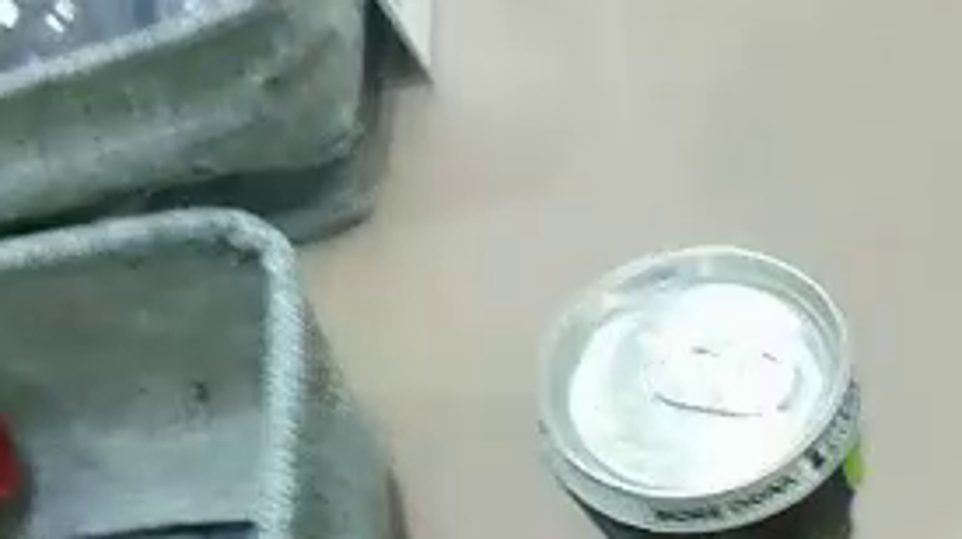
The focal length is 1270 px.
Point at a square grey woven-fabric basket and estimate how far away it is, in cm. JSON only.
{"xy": [155, 362], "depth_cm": 35.4}
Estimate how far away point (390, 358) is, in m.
0.397
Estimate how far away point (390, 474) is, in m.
0.354
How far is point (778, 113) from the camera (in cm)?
45.2
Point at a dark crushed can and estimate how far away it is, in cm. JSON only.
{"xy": [697, 386], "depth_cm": 21.3}
